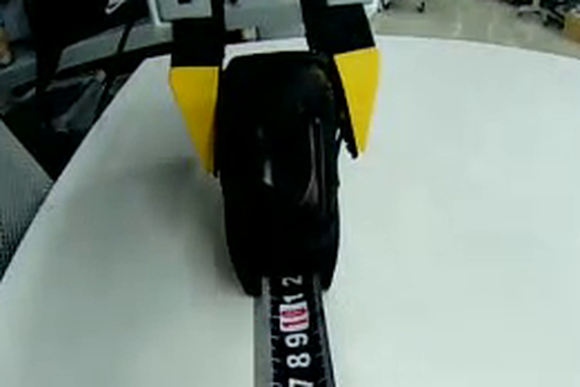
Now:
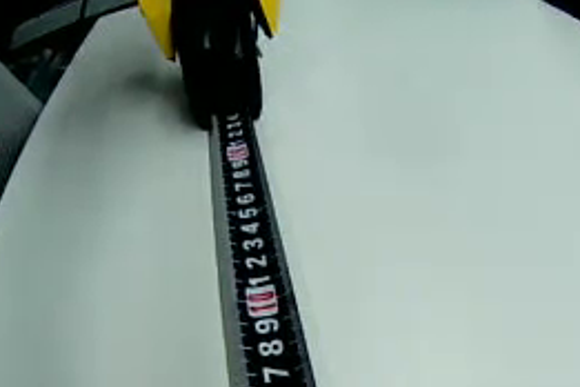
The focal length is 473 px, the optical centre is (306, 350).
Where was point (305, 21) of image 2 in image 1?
[388, 106]
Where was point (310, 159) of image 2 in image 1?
[393, 376]
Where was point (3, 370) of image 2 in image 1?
out of view
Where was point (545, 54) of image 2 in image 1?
out of view
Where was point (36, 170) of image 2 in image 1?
[22, 293]
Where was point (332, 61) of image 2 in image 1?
[424, 181]
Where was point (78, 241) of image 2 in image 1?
out of view
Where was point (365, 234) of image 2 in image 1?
out of view
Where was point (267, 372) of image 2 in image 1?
moved
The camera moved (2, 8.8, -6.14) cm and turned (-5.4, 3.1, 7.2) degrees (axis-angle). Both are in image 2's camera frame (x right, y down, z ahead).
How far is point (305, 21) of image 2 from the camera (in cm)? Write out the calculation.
In image 1: (388, 106)
Lens distortion: too large to triangulate
Estimated depth ≈ 35.5 cm
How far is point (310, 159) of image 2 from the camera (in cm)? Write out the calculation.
In image 1: (393, 376)
Lens distortion: too large to triangulate
Estimated depth ≈ 22.8 cm
